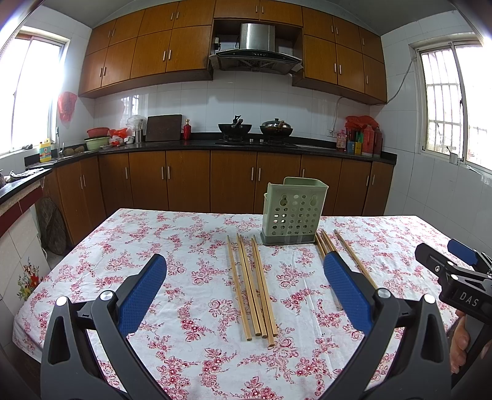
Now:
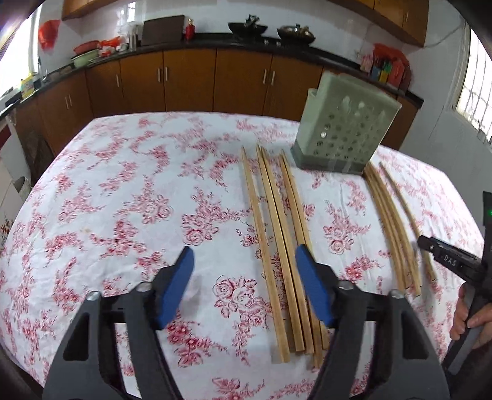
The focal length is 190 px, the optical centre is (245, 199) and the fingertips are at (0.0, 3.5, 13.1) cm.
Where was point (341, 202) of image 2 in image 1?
[292, 261]
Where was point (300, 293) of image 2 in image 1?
[257, 307]
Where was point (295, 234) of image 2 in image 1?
[257, 279]
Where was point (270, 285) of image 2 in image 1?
[240, 303]
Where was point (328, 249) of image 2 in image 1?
[279, 286]
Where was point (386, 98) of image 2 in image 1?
[316, 186]
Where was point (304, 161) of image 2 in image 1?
[267, 240]
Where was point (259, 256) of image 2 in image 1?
[234, 290]
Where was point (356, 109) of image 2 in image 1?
[294, 200]
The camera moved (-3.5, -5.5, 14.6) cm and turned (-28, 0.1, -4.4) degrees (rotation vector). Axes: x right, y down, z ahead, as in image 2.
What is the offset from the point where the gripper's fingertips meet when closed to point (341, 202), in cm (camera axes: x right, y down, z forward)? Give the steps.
Same point in image 1: (292, 261)
Lens distortion: too large to triangulate
Estimated depth ≈ 22.3 cm
Right of the camera ≈ 12.4 cm
Down from the camera ≈ 0.3 cm
Offset = (right, down, depth) − fingertips = (12.4, 0.3, 22.3) − (0.0, 3.5, 13.1) = (12.4, -3.2, 9.2) cm
If I closed now, would that point be between the fingertips? no
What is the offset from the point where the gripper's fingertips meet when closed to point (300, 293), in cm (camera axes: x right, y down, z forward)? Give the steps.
Same point in image 1: (257, 307)
Lens distortion: too large to triangulate
Estimated depth ≈ 14.1 cm
Right of the camera ≈ 4.6 cm
Down from the camera ≈ 7.8 cm
Offset = (right, down, depth) − fingertips = (4.6, 7.8, 14.1) − (0.0, 3.5, 13.1) = (4.6, 4.3, 1.0) cm
If I closed now, would that point be between the fingertips? no
